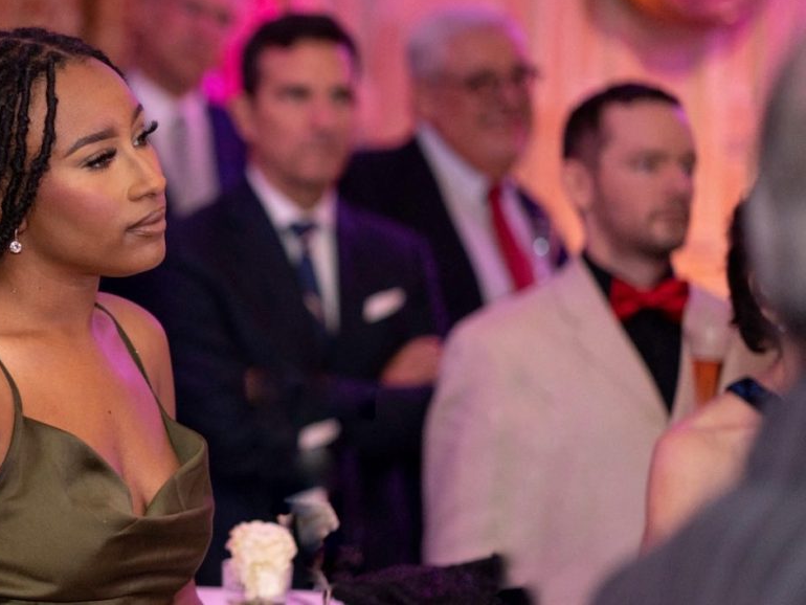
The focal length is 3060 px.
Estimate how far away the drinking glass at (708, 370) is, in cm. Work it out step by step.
Endpoints: (698, 326), (705, 403)
True size ≈ 15.9 cm
Size in the image = sqrt((705 - 698)^2 + (403 - 326)^2) = 77 px
Distance from the camera = focal length * true size / size in the image = 3060 * 15.9 / 77 = 631.9 cm
